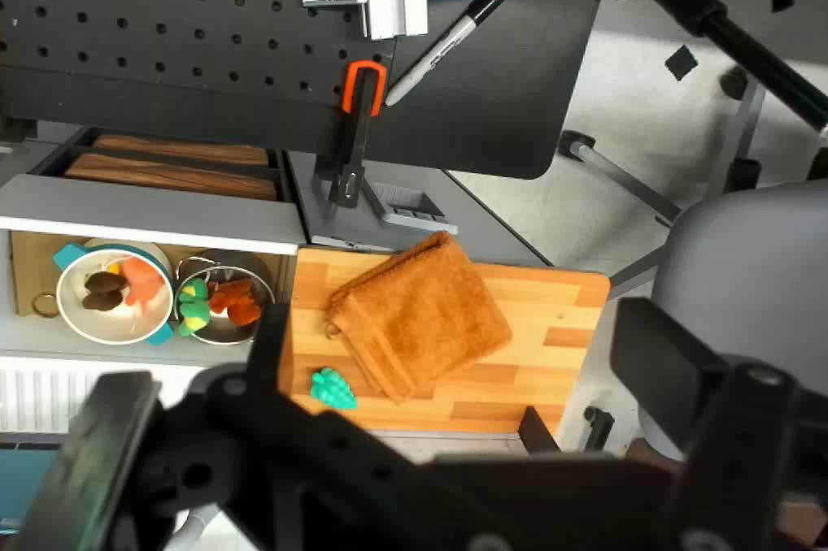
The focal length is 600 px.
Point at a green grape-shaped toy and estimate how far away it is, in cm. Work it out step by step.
Location: (332, 390)
Edge pixels: (310, 389), (350, 389)
Size in pixels = 350 - 310 = 40 px
True size ≈ 4.7 cm
Distance from the camera = focal length * true size / size in pixels = 600 * 4.7 / 40 = 70.5 cm
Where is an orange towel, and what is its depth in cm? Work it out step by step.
Location: (424, 315)
Edge pixels: (356, 362), (481, 275)
Size in pixels = sqrt((481 - 356)^2 + (362 - 275)^2) = 152 px
True size ≈ 17.8 cm
Distance from the camera = focal length * true size / size in pixels = 600 * 17.8 / 152 = 70.3 cm
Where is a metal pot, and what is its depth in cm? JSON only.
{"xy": [224, 340], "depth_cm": 74.7}
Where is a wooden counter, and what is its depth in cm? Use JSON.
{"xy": [544, 306], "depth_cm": 73.6}
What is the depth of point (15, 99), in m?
0.420
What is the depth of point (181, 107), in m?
0.437
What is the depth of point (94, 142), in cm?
99.5
